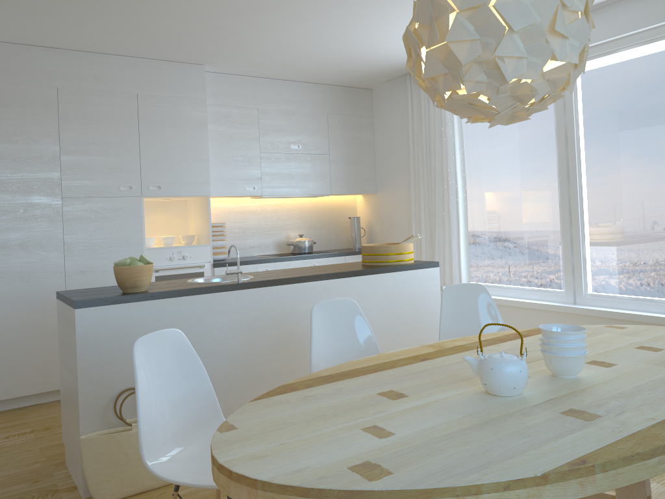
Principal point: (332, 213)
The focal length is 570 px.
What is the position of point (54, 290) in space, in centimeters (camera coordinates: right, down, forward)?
(-210, 58, 435)

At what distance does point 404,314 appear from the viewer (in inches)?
153

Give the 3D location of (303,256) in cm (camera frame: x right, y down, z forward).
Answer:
(-28, 42, 556)

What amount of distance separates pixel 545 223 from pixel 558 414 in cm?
332

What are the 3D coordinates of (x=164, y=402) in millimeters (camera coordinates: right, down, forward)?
(-605, 682, 2070)

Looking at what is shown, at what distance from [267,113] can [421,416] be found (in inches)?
174

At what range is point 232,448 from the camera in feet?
4.67

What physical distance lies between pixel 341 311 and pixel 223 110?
3.15 meters

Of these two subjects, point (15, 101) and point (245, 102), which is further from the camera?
point (245, 102)

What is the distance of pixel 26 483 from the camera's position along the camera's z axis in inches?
117

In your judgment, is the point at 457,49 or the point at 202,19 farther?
the point at 202,19

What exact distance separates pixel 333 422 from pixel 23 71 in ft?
12.9

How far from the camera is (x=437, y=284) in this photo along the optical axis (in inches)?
160

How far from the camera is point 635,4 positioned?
389cm

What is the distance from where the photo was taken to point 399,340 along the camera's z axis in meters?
3.87

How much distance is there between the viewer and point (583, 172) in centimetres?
435

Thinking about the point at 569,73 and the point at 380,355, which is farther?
the point at 380,355

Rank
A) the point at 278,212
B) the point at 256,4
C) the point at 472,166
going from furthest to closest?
the point at 278,212, the point at 472,166, the point at 256,4

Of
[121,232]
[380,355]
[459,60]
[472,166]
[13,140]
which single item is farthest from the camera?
[472,166]

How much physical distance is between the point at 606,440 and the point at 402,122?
4.81 meters

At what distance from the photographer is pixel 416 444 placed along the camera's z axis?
139cm

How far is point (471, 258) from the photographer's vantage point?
5331 millimetres

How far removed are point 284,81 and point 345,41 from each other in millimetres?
1278
